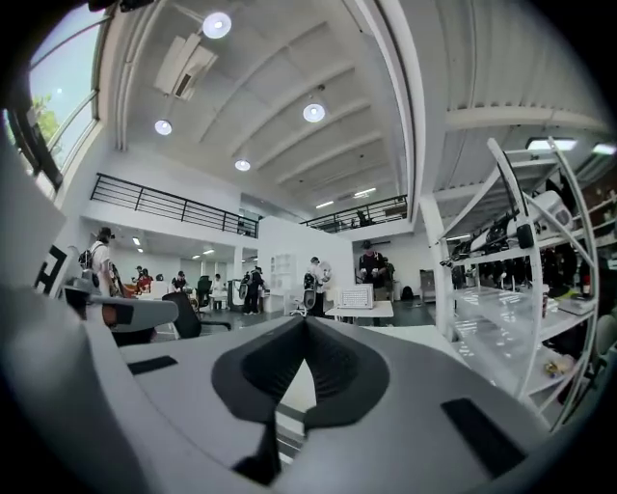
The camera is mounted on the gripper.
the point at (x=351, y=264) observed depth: 141.2 in.
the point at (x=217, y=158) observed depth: 177.2 in.
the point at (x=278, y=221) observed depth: 205.9 in.
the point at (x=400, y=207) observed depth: 176.0 in.
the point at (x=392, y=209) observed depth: 181.8 in.
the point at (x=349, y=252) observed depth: 145.7 in.
